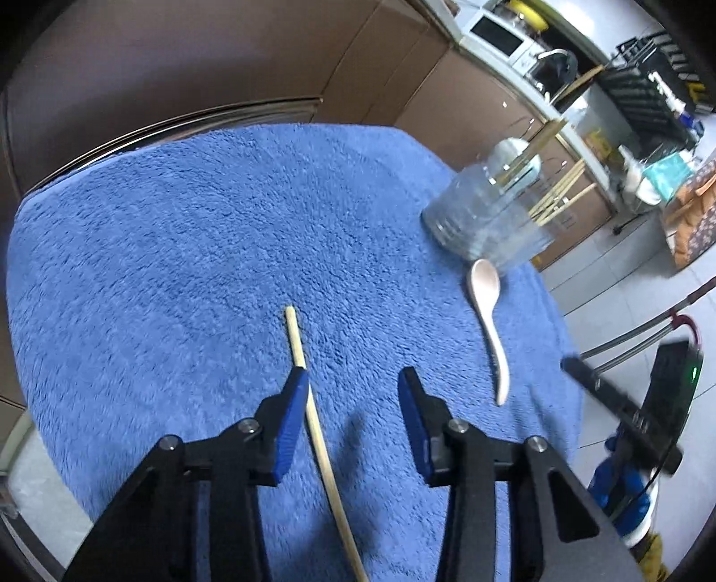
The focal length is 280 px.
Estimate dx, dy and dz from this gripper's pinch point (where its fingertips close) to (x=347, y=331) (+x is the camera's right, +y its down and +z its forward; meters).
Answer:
(-0.004, -0.015, 0.049)

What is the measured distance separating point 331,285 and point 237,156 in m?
0.149

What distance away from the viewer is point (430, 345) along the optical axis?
211 mm

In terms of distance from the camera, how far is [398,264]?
9.41 inches

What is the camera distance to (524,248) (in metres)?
0.266

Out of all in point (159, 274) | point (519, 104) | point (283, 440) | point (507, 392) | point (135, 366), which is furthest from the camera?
point (519, 104)

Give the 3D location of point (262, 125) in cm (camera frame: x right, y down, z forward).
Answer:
(-10.2, -19.5, 24.6)

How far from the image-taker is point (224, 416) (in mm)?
117

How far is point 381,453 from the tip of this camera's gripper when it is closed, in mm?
62

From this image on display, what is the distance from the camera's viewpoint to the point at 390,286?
0.220 metres

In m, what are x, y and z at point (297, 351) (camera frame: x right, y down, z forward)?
(-0.032, 0.028, 0.151)

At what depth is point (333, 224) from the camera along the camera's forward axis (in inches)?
8.76

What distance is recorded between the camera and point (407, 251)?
25.6 centimetres

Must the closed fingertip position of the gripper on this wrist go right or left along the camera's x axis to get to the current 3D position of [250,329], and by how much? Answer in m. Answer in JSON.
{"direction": "left", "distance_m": 0.058}

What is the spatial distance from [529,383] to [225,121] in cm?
54.6

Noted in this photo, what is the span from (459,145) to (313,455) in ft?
3.707

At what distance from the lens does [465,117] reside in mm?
815

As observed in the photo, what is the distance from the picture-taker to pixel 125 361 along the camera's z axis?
10.0 centimetres

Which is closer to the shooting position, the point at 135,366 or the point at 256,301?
the point at 135,366

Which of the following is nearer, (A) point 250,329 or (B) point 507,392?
(A) point 250,329

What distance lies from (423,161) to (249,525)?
1.607 ft

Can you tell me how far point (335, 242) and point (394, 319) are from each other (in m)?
0.075

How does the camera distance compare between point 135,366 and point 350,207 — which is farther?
point 350,207

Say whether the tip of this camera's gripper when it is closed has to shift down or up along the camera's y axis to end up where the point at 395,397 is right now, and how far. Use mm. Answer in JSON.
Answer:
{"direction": "down", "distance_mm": 29}

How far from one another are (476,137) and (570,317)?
2.645 ft

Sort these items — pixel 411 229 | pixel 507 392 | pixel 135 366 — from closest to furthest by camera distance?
1. pixel 135 366
2. pixel 507 392
3. pixel 411 229

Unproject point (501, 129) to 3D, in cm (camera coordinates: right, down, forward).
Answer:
(55.3, -64.6, 77.1)
